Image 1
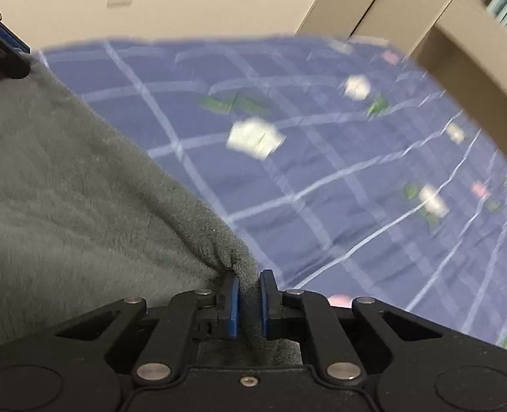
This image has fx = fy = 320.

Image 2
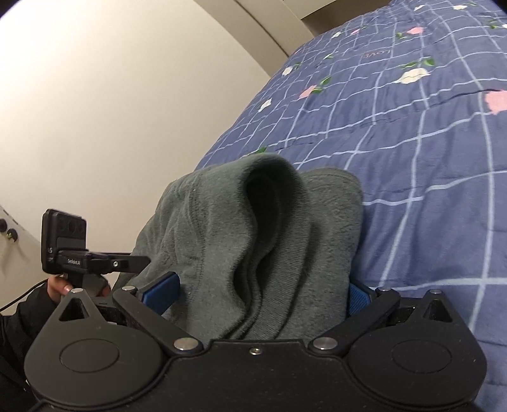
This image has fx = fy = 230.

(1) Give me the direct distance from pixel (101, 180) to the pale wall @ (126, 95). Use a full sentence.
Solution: The pale wall @ (126, 95) lies at a distance from pixel (101, 180) of about 510 millimeters.
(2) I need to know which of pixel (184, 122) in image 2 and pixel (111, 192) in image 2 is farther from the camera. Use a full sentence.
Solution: Seen from the camera, of pixel (184, 122) in image 2 and pixel (111, 192) in image 2 the further one is pixel (184, 122) in image 2.
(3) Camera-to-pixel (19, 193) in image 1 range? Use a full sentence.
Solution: Pixel (19, 193) in image 1 appears at a camera distance of 137 millimeters.
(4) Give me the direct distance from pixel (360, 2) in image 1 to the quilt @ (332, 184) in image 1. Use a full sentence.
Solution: The 3D distance between pixel (360, 2) in image 1 and the quilt @ (332, 184) in image 1 comes to 1348 millimeters.
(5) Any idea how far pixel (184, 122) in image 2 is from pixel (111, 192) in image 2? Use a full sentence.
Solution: Measured point to point, pixel (184, 122) in image 2 and pixel (111, 192) in image 2 are 593 millimeters apart.
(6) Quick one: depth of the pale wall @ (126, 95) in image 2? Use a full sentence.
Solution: The pale wall @ (126, 95) in image 2 sits 1068 millimeters from the camera.
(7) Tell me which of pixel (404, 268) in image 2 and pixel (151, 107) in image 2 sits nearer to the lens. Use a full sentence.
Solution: When pixel (404, 268) in image 2 and pixel (151, 107) in image 2 are compared by distance to the camera, the closer is pixel (404, 268) in image 2.
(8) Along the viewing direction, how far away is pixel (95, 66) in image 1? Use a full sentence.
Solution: From where the picture was taken, pixel (95, 66) in image 1 is about 248 millimeters away.
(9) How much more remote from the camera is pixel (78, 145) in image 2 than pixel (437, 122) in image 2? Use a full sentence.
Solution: With pixel (437, 122) in image 2 set to zero depth, pixel (78, 145) in image 2 sits at 780 millimeters.
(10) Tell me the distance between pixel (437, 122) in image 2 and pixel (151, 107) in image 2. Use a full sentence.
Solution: The direct distance between pixel (437, 122) in image 2 and pixel (151, 107) in image 2 works out to 1387 millimeters.
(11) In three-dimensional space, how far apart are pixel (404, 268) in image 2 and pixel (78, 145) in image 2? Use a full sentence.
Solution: The vector from pixel (404, 268) in image 2 to pixel (78, 145) in image 2 has a length of 1360 millimeters.
